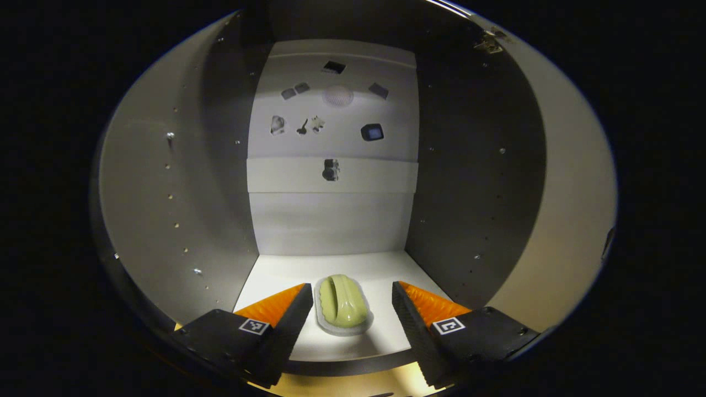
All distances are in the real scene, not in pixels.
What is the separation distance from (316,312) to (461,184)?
0.319 m

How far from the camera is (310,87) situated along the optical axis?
0.282 metres

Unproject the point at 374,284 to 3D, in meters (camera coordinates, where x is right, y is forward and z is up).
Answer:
(0.044, 0.293, -0.177)

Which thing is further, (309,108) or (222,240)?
(309,108)

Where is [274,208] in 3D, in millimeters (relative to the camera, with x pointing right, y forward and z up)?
(-158, 341, -18)

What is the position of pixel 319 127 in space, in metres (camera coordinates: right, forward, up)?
(-0.061, 0.312, 0.162)

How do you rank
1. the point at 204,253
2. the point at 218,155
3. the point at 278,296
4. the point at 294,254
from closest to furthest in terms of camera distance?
the point at 278,296
the point at 204,253
the point at 218,155
the point at 294,254

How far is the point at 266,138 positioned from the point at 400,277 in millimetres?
410

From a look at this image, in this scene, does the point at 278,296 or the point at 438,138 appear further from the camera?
the point at 438,138

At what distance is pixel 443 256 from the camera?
0.896ft

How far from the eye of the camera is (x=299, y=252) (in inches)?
14.93

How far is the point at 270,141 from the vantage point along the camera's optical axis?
0.302 m

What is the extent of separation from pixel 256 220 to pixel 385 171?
0.984ft

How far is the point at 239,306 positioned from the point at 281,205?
0.239 meters

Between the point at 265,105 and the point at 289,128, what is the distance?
0.082 meters

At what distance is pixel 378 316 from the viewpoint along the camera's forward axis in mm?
214

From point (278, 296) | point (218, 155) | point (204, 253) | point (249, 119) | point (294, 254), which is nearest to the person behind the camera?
point (278, 296)

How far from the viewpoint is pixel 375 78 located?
11.50 inches

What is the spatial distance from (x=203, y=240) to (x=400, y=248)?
416 millimetres

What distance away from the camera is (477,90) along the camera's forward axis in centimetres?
15.4

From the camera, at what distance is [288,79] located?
265 millimetres

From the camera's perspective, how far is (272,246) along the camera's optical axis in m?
0.364

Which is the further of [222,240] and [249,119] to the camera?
[249,119]
